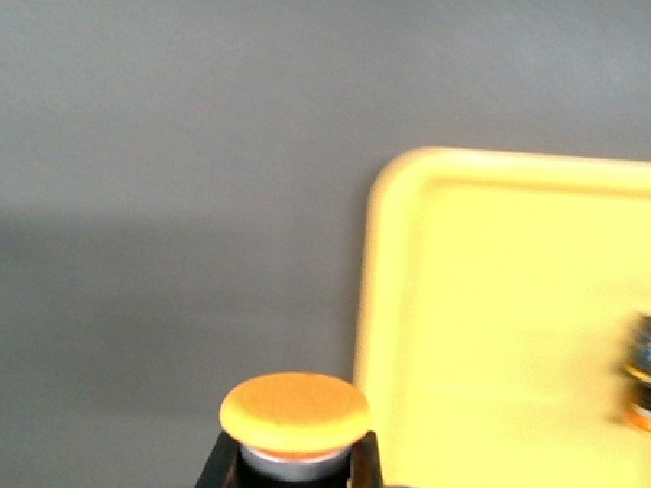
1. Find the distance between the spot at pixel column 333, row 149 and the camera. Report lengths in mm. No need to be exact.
355 mm
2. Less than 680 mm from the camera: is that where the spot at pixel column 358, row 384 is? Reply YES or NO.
YES
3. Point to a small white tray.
not in frame
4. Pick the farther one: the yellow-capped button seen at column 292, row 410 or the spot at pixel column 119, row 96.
the spot at pixel column 119, row 96
